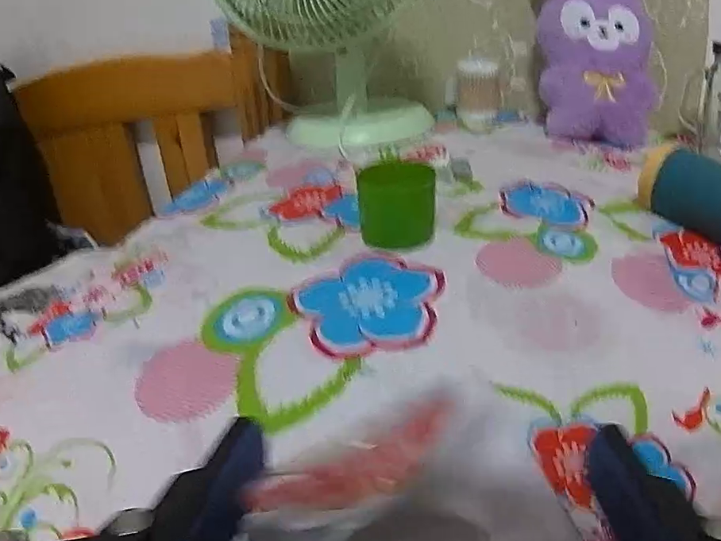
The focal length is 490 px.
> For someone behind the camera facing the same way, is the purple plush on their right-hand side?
yes
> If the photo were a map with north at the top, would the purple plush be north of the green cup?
yes
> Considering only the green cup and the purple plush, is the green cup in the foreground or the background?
the foreground
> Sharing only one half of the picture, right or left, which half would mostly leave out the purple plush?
left
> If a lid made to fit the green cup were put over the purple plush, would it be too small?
yes
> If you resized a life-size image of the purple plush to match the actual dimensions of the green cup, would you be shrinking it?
yes
